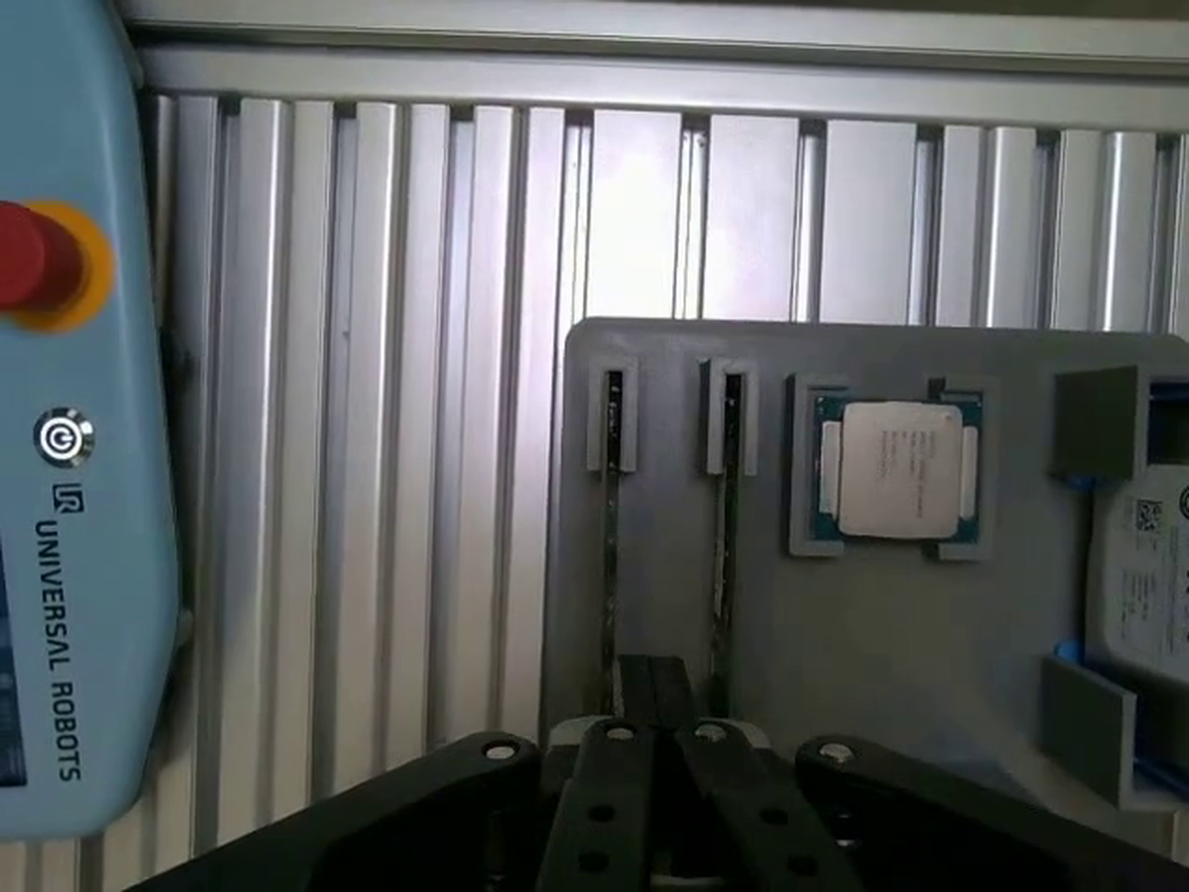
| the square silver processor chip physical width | 0.038 m |
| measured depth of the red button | 0.193 m |
